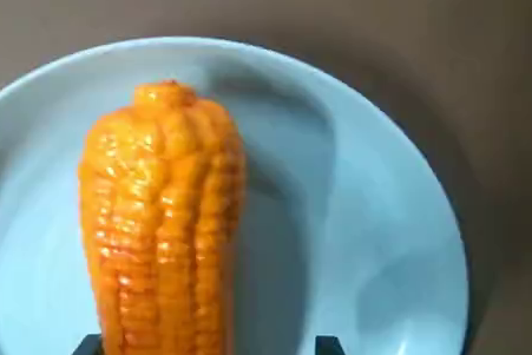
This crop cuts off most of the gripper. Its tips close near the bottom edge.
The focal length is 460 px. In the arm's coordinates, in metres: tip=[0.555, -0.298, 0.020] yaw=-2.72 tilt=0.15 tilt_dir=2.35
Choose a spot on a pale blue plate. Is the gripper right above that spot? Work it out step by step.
Pale blue plate: pixel (381, 258)
Going straight down, the gripper lands at: (214, 348)
Gap right in the image ≈ 0.060 m
Gap up in the image ≈ 0.026 m
Image right, in the arm's axes = (cos(yaw), sin(yaw)) = (cos(-2.72), sin(-2.72)) = (-0.912, -0.409)
Image up, in the arm's axes = (-sin(yaw), cos(yaw)) = (0.409, -0.912)
Move = gap right * image right + gap up * image up = 0.060 * (-0.912, -0.409) + 0.026 * (0.409, -0.912) = (-0.044, -0.048) m
Goal = tip + move = (0.555, -0.298) + (-0.044, -0.048) = (0.511, -0.346) m
Length of the move = sqrt((-0.044)^2 + (-0.048)^2) = 0.065 m
Lined up (within 0.02 m)? 0.065 >= 0.02, so no
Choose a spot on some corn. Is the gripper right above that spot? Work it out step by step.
Corn: pixel (165, 258)
Going straight down, the gripper lands at: (214, 348)
Gap right in the image ≈ -0.011 m
Gap up in the image ≈ 0.046 m
Image right, in the arm's axes = (cos(yaw), sin(yaw)) = (cos(-2.72), sin(-2.72)) = (-0.912, -0.409)
Image up, in the arm's axes = (-sin(yaw), cos(yaw)) = (0.409, -0.912)
Move = gap right * image right + gap up * image up = -0.011 * (-0.912, -0.409) + 0.046 * (0.409, -0.912) = (0.029, -0.037) m
Goal = tip + move = (0.555, -0.298) + (0.029, -0.037) = (0.584, -0.335) m
Length of the move = sqrt(0.029^2 + (-0.037)^2) = 0.047 m
Lined up (within 0.02 m)? 0.047 >= 0.02, so no
